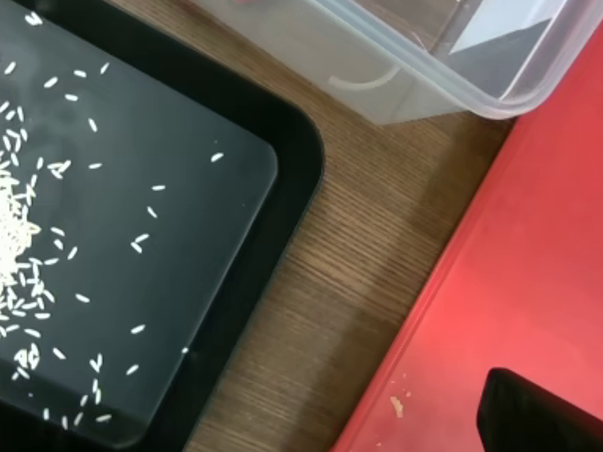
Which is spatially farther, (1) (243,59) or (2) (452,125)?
(2) (452,125)

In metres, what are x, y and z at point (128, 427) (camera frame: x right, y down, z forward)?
(-0.082, 0.096, 0.236)

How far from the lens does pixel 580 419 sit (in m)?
0.078

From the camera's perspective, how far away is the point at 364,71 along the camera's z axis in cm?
21.3

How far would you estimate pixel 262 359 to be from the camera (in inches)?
10.08

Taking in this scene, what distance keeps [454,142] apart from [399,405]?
0.140m

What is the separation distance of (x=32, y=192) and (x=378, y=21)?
0.164 m

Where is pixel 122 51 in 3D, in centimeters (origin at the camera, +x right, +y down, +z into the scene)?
(-8.2, -8.0, 22.3)

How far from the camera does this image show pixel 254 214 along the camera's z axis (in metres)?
0.249

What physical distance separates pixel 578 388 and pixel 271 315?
0.179 meters

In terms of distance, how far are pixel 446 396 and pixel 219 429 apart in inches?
4.73

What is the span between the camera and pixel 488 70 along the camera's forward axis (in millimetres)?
203

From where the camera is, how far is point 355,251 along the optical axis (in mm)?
267

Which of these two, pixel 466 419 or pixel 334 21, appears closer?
pixel 334 21

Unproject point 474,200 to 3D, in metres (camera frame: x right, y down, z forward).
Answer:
(0.090, -0.013, 0.281)

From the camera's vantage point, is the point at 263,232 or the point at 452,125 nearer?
the point at 263,232

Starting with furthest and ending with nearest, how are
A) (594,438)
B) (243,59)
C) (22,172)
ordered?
(243,59)
(22,172)
(594,438)

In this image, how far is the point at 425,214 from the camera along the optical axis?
0.909ft

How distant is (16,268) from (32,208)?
0.092 ft

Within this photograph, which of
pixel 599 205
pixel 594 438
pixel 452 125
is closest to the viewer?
pixel 594 438

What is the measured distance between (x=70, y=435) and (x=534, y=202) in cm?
26.4

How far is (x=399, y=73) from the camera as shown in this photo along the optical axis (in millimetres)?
179

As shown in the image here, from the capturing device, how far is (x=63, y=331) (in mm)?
226
